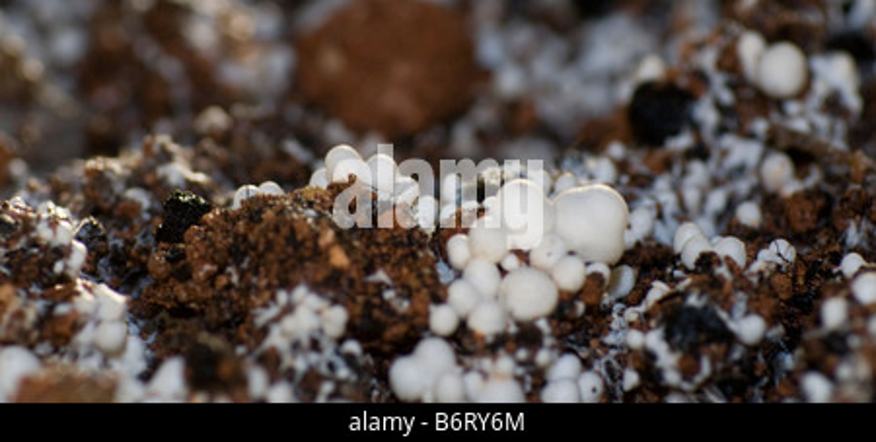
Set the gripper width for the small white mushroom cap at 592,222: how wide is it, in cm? I'd estimate 1.3 cm.
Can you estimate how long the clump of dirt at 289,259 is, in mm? 51 mm end to end.
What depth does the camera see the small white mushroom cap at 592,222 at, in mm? The small white mushroom cap at 592,222 sits about 208 mm away.
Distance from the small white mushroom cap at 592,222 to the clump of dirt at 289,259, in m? Estimated: 0.055 m.
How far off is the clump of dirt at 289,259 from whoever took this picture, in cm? About 20.3 cm from the camera.
